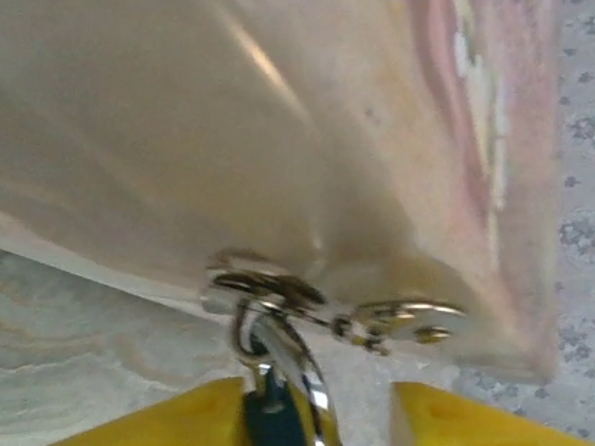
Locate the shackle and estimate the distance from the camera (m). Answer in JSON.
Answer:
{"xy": [298, 373], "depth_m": 0.078}

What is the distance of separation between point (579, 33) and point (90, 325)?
631 millimetres

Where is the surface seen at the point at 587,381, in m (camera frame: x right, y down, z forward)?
(0.305, 0.168, 0.588)

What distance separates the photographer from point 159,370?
0.602 ft

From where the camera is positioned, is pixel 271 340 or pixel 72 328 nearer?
pixel 271 340

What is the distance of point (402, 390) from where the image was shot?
0.283 ft

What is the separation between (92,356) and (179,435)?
96 millimetres

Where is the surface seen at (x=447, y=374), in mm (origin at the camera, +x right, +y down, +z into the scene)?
(145, 146, 546)

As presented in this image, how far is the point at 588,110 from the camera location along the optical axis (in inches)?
23.62

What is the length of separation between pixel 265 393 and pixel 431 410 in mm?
23

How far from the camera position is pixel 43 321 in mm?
143

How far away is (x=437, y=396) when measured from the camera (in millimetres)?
82

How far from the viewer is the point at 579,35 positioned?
0.607m

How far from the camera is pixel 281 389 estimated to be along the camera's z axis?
8.2cm

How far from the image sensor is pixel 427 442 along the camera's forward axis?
70 mm

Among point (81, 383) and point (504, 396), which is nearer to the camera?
point (81, 383)

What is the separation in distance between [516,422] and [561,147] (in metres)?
0.571

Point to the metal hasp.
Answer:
(395, 318)

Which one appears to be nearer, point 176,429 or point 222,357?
point 176,429
